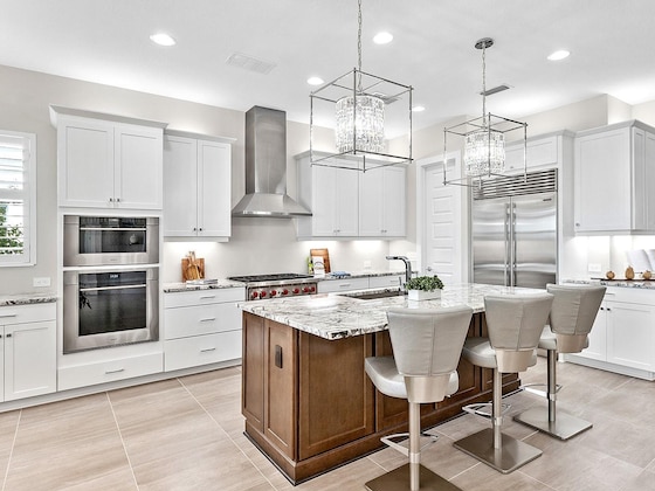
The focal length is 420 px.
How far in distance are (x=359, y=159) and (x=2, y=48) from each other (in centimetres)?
396

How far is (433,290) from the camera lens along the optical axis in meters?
2.97

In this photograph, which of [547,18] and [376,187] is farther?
[376,187]

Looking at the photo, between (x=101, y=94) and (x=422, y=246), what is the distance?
4.57 meters

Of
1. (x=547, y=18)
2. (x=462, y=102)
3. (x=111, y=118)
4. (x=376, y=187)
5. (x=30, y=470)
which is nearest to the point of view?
(x=30, y=470)

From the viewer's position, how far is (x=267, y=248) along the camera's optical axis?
5531mm

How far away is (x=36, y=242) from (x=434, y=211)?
4.95 metres

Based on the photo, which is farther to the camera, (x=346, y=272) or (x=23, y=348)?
(x=346, y=272)

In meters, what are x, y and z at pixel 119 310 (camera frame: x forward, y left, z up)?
(3.97, 1.99, -0.62)

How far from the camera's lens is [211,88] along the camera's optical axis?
15.0 feet

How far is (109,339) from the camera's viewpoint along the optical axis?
3.92m

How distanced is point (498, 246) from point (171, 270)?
4.07 m

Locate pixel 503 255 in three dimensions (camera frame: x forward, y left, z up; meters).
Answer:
(5.29, -2.24, -0.13)

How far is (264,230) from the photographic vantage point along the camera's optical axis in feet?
18.1

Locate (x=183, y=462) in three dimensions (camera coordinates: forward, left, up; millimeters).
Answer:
(2633, 924, -1389)

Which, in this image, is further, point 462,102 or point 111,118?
point 462,102

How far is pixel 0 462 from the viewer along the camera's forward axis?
265cm

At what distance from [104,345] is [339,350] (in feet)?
8.46

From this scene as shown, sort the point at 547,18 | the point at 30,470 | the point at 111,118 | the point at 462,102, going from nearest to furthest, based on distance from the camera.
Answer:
the point at 30,470 < the point at 547,18 < the point at 111,118 < the point at 462,102

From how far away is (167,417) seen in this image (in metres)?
3.31

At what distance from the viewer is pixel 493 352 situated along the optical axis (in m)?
2.57

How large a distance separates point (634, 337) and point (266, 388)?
12.3 ft

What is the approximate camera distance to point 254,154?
206 inches
